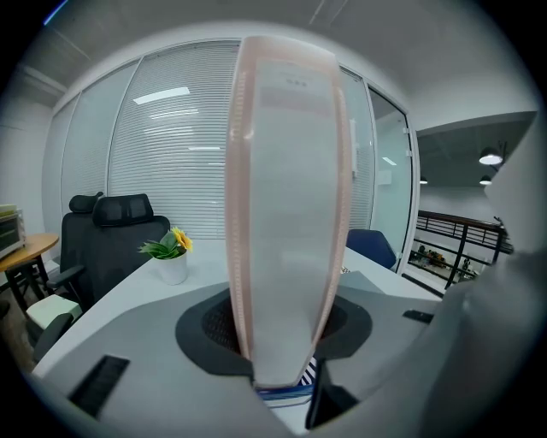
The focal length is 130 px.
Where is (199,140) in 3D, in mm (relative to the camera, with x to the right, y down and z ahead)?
(-437, -459, 639)

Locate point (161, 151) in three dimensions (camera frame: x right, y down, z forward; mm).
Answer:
(-689, -407, 592)

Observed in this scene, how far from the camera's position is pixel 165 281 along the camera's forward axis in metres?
0.310

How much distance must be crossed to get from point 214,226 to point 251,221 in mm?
777

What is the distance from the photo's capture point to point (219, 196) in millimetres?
717

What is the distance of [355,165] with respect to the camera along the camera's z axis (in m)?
0.884

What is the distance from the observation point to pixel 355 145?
86.2 centimetres

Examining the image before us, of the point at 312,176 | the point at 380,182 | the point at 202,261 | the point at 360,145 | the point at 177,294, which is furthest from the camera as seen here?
the point at 380,182

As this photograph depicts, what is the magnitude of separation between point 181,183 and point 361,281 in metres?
0.949

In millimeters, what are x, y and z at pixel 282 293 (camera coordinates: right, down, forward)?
(4, 33, 51)

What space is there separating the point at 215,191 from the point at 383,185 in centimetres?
162.4

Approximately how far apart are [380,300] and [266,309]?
1.107 feet

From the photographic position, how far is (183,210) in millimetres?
680

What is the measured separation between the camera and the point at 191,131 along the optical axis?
61.6 cm

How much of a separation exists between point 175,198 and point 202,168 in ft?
0.815

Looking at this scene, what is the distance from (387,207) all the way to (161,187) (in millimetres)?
2115

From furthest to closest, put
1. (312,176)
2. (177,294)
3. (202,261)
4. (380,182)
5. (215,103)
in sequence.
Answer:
(380,182) > (215,103) > (202,261) > (177,294) > (312,176)

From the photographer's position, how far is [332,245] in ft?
0.152

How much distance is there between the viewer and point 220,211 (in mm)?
732

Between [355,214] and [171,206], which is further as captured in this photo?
[355,214]

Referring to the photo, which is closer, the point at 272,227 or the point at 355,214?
the point at 272,227

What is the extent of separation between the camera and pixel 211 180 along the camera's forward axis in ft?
2.274

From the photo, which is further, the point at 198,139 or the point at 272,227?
the point at 198,139
